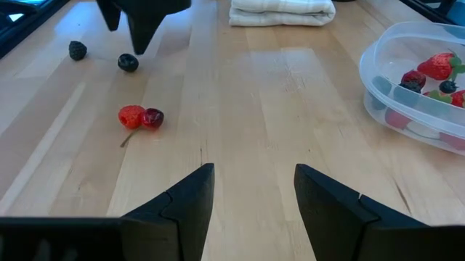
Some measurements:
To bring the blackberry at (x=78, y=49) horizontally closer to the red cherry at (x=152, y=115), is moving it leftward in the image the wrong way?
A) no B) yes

B

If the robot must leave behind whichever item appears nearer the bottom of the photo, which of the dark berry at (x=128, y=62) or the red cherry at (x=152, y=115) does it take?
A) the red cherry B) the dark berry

B

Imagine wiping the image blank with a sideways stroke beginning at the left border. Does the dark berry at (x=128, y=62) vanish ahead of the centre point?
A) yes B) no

A

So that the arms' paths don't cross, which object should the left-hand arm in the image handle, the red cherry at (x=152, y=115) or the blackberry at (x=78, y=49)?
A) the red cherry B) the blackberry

B

